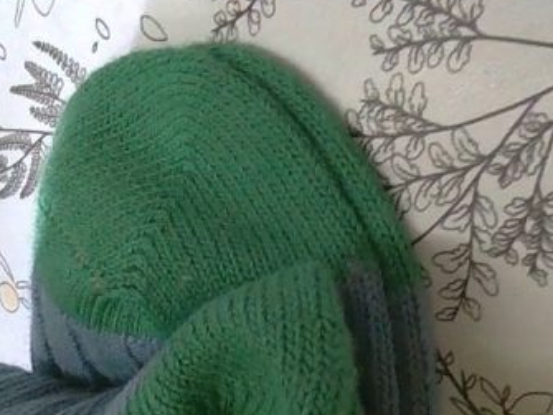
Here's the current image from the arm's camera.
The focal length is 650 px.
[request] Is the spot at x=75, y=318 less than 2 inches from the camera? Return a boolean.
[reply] False
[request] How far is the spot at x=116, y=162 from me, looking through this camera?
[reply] 10.7 centimeters, roughly.
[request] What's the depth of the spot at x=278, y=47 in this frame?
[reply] About 9.9 centimeters from the camera.
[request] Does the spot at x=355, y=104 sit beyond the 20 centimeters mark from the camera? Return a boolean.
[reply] False
